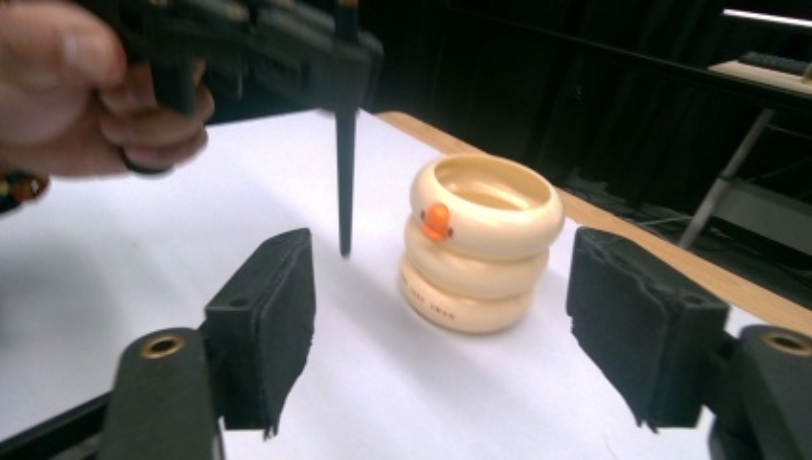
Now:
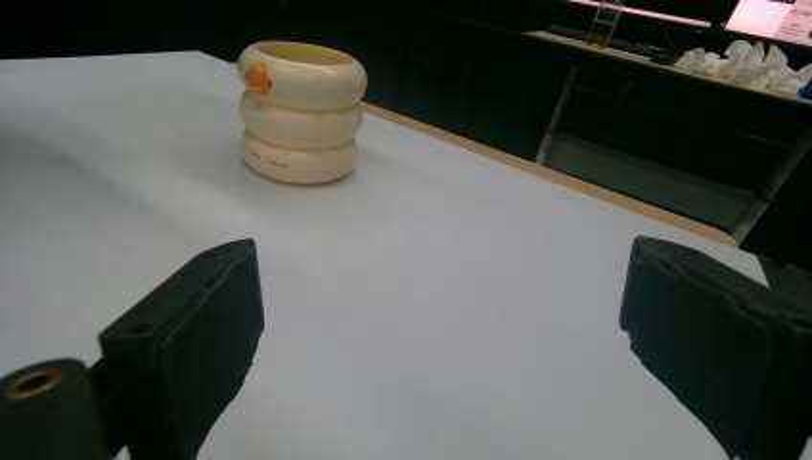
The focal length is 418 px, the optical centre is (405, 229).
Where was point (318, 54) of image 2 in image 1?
[498, 168]
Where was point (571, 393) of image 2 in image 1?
out of view
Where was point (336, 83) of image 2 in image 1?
[525, 231]
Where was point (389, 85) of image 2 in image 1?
[529, 121]
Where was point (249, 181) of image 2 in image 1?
[406, 319]
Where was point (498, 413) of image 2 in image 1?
out of view
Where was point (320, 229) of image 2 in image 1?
[491, 417]
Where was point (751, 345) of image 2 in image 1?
on the gripper
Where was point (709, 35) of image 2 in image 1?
out of view
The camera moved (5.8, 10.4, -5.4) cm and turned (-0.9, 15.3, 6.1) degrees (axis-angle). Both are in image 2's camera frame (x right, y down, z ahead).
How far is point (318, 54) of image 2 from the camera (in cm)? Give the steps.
Same point in image 1: (498, 168)
Lens distortion: small
Corrected for the turn = (498, 168) rotated by (0.9, -15.3, -6.1) degrees = (378, 159)
Parallax in y = 159 − 54 = 105 px
Pixels from centre = 159 − 229 = -70 px
Depth = (focal length × move down − pixels from centre × move ahead) / parallax = (418 × 10.4 − (-70) × (-5.4)) / 105 = (4347.2 − 378) / 105 = 3969.2 / 105 = 37.8 cm
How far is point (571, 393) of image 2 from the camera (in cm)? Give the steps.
Same point in image 1: out of view, so can't triangulate
Depth by eye ≈ 21.5 cm
